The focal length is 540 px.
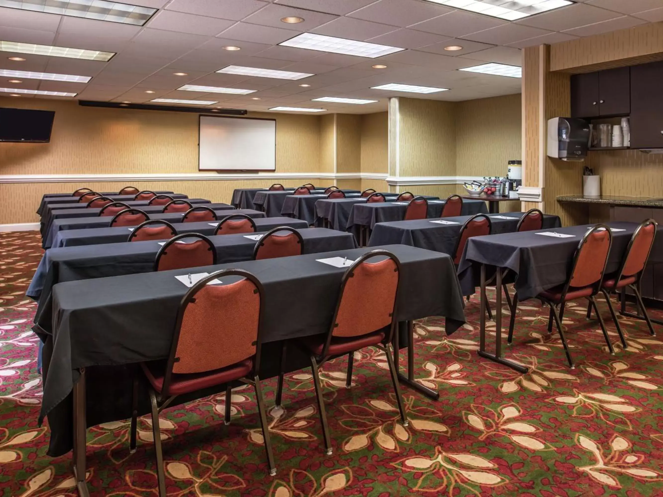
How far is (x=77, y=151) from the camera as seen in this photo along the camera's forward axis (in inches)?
477

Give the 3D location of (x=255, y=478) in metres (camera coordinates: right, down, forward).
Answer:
(-0.32, 0.98, 2.32)

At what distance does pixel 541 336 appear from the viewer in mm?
4261

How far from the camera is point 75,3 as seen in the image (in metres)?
4.88

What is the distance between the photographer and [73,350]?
205 centimetres

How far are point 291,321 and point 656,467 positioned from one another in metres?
1.75

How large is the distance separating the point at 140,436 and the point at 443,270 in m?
1.79

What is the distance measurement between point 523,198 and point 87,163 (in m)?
9.85

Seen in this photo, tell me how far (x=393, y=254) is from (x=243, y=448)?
1.16 m

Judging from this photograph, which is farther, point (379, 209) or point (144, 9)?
point (379, 209)

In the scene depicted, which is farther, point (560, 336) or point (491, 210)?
point (491, 210)

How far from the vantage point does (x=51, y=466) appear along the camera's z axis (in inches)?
95.3

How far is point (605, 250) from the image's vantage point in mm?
3760

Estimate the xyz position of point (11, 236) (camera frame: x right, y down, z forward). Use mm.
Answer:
(-6192, -238, 10527)

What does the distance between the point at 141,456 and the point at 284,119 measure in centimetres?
1292

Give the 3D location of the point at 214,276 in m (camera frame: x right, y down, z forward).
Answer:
(-0.45, 0.11, 2.07)

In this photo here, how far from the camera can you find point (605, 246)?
374cm

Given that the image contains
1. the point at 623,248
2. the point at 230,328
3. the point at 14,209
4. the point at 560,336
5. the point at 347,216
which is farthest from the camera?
the point at 14,209

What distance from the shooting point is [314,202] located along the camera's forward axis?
9.15 metres

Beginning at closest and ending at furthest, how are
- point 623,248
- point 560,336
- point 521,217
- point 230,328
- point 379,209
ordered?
1. point 230,328
2. point 560,336
3. point 623,248
4. point 521,217
5. point 379,209

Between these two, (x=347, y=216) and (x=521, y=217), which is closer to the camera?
(x=521, y=217)

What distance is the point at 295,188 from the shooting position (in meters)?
13.1

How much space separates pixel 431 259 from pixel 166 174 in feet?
37.2
